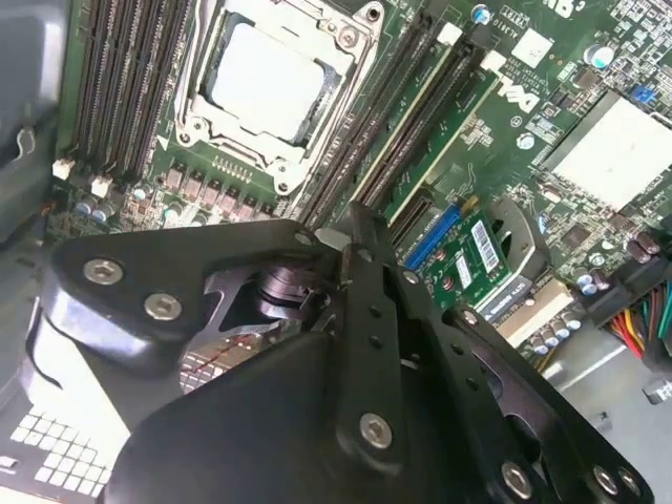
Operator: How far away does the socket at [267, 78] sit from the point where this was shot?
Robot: roughly 0.186 m
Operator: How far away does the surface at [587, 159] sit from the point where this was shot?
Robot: roughly 0.191 m
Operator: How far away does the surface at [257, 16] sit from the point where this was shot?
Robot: roughly 0.173 m
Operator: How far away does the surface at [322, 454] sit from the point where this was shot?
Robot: roughly 0.065 m
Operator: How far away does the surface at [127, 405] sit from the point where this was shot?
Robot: roughly 0.068 m
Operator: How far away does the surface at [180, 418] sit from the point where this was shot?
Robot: roughly 0.061 m
